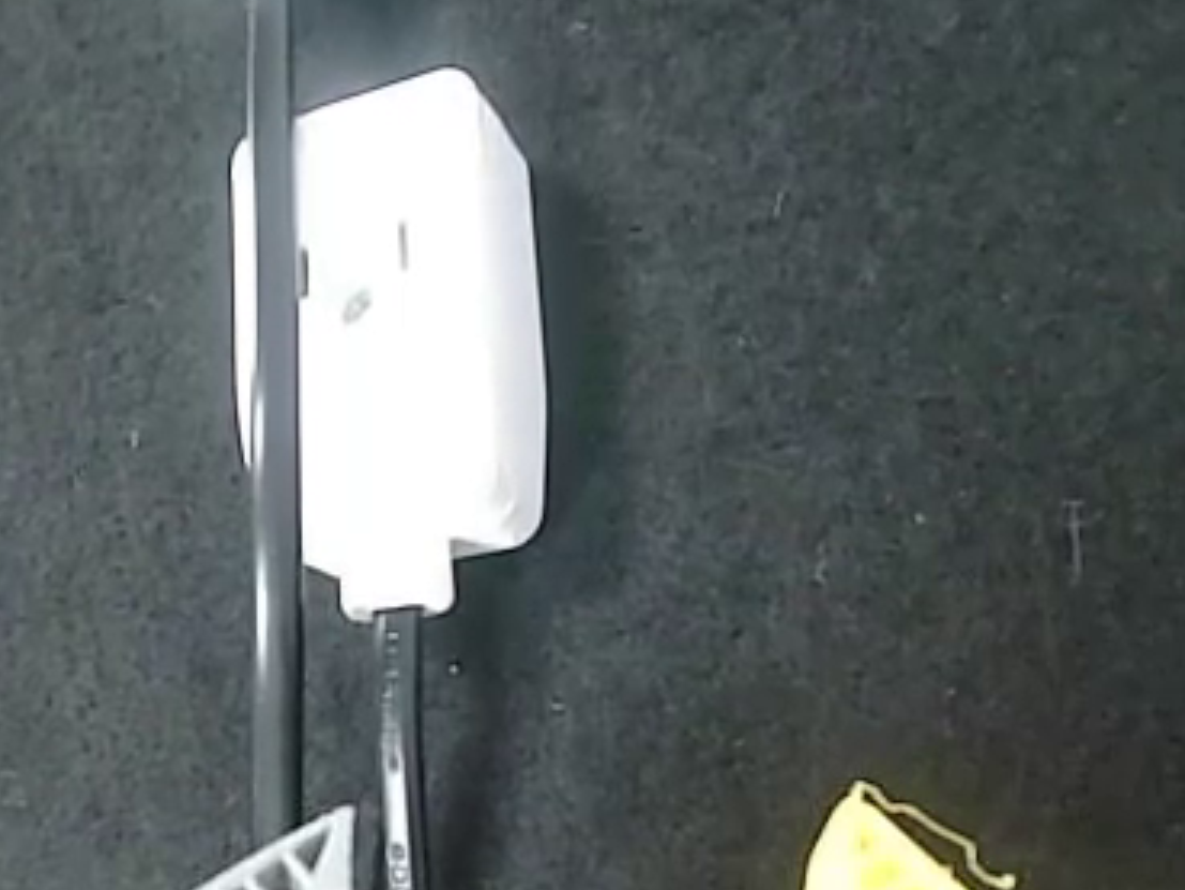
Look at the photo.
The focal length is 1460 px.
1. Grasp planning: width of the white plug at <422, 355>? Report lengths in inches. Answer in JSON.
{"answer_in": 1.0}
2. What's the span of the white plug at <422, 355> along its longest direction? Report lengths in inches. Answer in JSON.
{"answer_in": 2.2}
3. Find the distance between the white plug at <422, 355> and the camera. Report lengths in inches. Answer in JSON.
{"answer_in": 5.9}
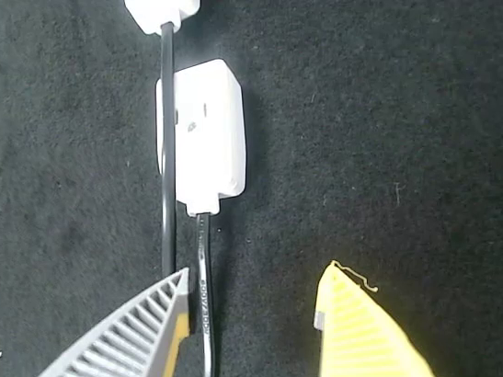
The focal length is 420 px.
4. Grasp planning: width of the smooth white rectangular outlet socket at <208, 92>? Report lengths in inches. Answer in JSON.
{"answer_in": 1.0}
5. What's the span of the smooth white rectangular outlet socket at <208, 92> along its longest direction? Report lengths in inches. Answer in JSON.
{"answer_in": 2.2}
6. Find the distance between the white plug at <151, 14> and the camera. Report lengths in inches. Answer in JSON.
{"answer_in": 6.8}
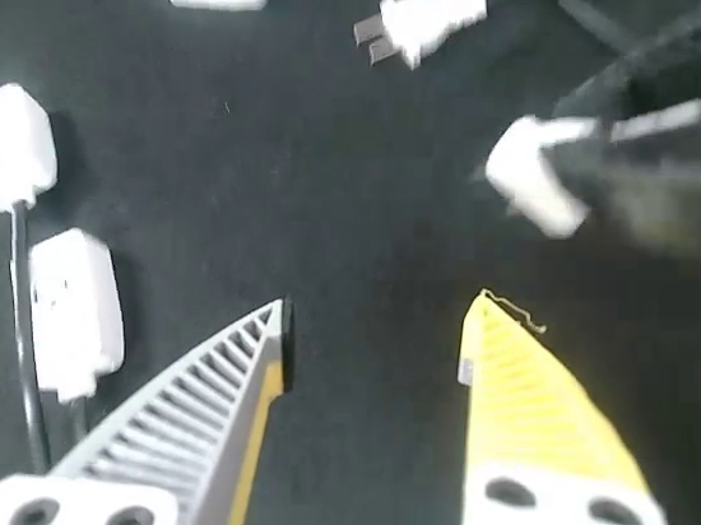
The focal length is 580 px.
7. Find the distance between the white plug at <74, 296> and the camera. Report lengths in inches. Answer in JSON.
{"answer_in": 7.9}
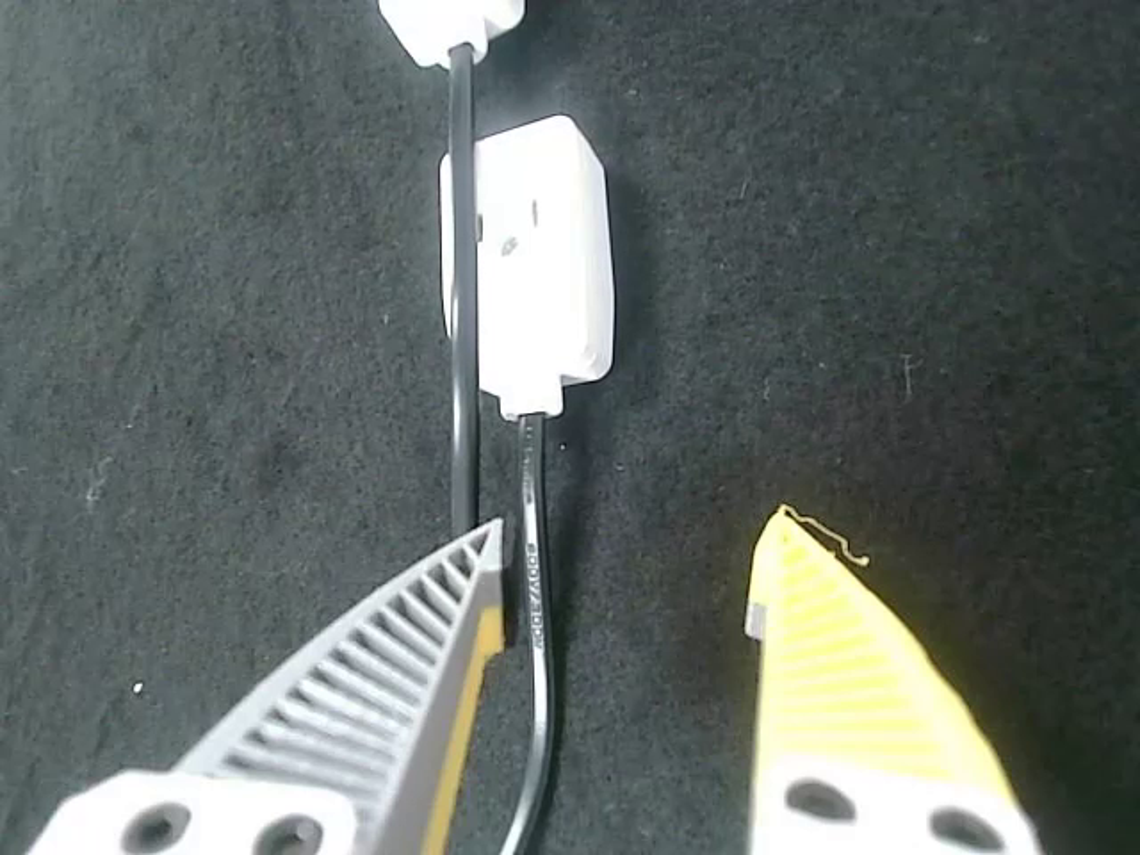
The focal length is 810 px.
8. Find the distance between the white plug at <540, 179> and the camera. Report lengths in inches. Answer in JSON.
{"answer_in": 6.0}
